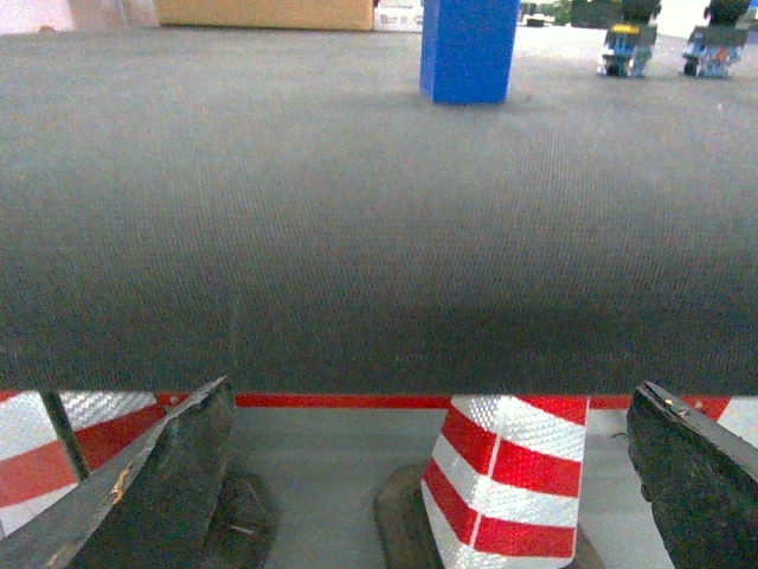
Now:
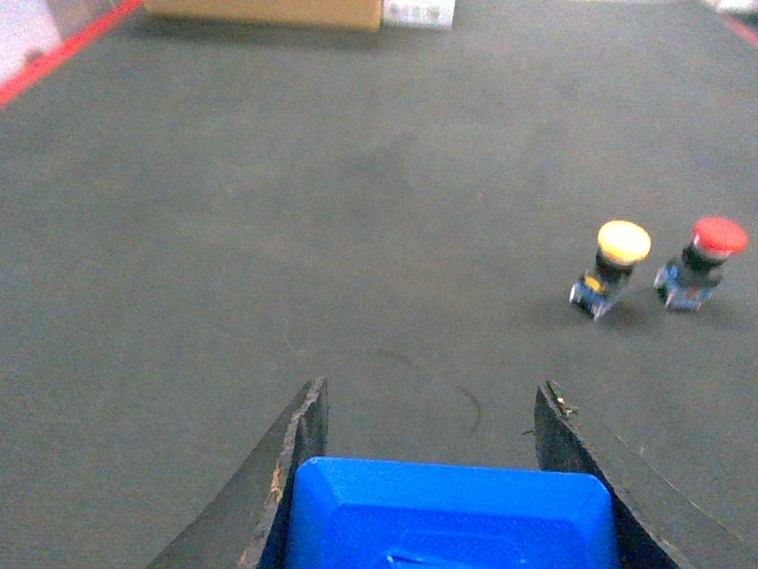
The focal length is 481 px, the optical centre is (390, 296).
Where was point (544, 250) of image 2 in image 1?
[560, 70]
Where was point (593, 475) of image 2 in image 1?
on the gripper
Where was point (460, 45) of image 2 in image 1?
hidden
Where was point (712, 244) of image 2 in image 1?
out of view
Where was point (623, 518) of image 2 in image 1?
on the gripper
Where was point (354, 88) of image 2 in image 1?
[352, 41]
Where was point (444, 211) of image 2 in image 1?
hidden
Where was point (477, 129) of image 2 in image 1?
hidden
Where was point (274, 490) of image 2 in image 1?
on the gripper
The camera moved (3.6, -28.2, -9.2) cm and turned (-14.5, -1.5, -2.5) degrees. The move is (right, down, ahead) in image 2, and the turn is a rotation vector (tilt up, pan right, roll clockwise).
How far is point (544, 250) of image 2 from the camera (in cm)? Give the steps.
Match in image 1: (560, 70)
Lens distortion: small
With the camera's turn undone = (560, 70) rotated by (14.5, 1.5, 2.5) degrees = (620, -97)
Shift in y = -97 − 250 = -347 px
Pixels from centre = -97 − 296 = -393 px
Depth = (focal length × move down − pixels from centre × move ahead) / shift = (481 × (-28.2) − (-393) × (-9.2)) / (-347) = (-13564.2 − 3615.6) / (-347) = -17179.8 / (-347) = 49.5 cm
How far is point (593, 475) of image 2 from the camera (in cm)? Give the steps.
Match in image 1: it moves with the camera, so can't triangulate
Depth ≈ 7.5 cm
